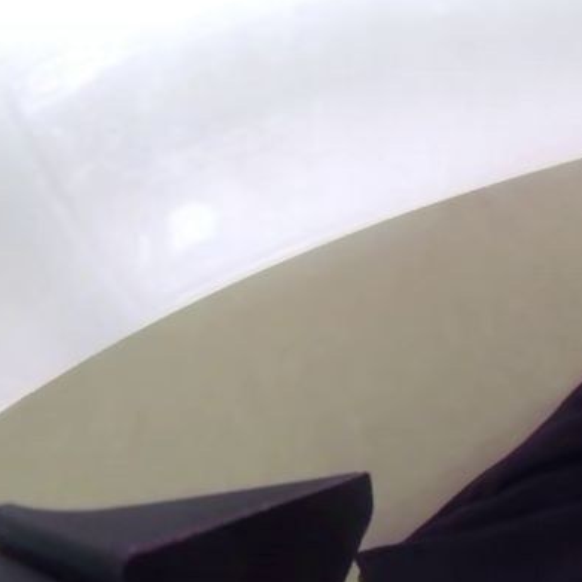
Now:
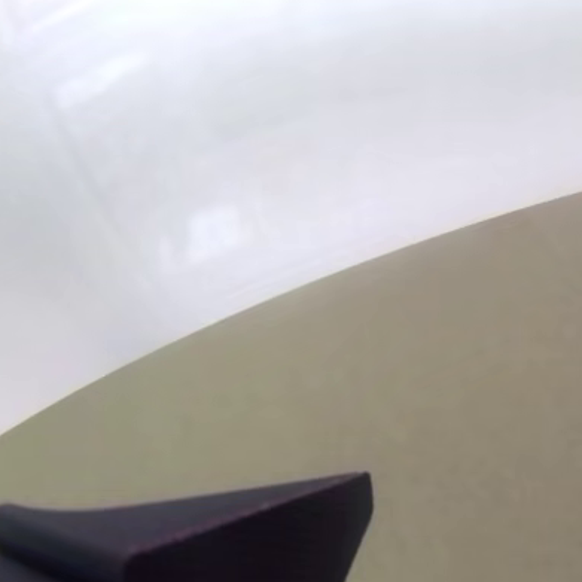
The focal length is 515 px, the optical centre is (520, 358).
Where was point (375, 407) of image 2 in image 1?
[335, 395]
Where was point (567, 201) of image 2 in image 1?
[534, 179]
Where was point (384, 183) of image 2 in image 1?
[346, 166]
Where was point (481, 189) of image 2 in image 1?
[447, 170]
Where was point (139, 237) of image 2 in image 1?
[98, 230]
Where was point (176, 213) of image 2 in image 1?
[135, 204]
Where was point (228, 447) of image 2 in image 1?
[187, 442]
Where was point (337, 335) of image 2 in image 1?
[295, 323]
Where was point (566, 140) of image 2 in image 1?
[534, 118]
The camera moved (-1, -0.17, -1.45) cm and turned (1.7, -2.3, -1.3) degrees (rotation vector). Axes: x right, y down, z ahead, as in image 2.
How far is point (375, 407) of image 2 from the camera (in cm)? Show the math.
Same point in image 1: (335, 395)
Lens distortion: too large to triangulate
Depth ≈ 33.3 cm
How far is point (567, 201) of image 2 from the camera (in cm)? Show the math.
Same point in image 1: (534, 179)
Lens distortion: too large to triangulate
Depth ≈ 44.4 cm
